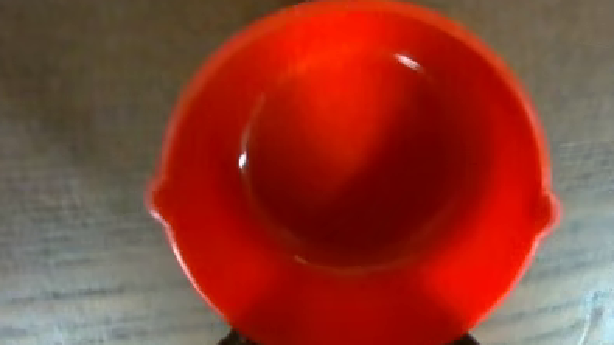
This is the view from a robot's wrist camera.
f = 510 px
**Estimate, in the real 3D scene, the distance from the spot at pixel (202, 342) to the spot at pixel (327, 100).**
It's about 0.062 m.

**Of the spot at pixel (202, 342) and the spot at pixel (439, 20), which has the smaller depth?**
The nearer one is the spot at pixel (439, 20).

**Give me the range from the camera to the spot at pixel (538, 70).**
About 0.096 m.

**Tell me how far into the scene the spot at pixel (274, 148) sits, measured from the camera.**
Approximately 0.103 m.

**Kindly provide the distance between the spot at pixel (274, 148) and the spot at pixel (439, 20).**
Around 0.041 m, point to point.

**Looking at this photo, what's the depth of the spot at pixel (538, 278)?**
Approximately 0.107 m.

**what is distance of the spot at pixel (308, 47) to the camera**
Close to 0.094 m.

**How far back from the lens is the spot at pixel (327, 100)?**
It's roughly 0.100 m from the lens.

